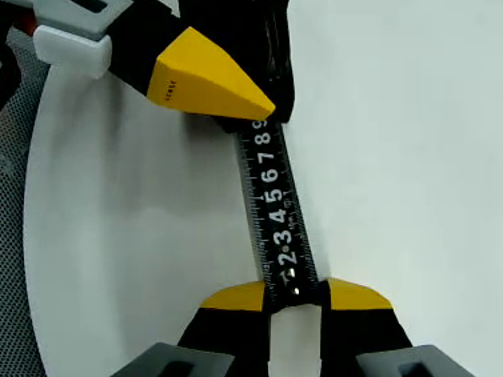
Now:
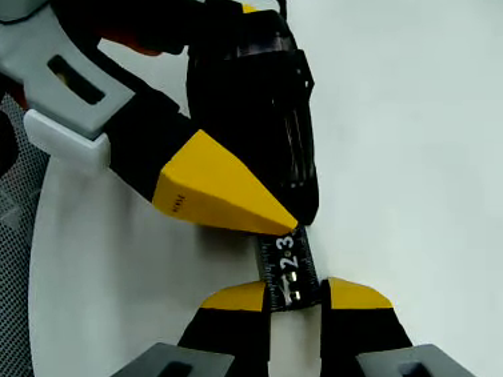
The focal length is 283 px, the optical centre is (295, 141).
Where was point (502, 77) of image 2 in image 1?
[484, 15]
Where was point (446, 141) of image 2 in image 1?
[423, 64]
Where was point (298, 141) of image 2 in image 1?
[275, 39]
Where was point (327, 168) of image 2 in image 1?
[306, 81]
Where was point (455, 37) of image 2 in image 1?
out of view
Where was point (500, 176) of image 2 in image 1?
[477, 102]
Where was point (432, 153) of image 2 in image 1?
[409, 74]
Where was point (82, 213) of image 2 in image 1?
[73, 142]
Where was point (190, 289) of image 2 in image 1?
[175, 200]
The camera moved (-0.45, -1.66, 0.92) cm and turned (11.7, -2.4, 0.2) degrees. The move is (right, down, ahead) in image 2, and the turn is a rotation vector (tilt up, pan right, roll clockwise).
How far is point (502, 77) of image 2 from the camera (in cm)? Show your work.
Same point in image 1: (484, 15)
Lens distortion: too large to triangulate
Depth by eye ≈ 19.5 cm
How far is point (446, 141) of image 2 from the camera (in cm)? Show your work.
Same point in image 1: (423, 64)
Lens distortion: too large to triangulate
Depth by eye ≈ 16.4 cm
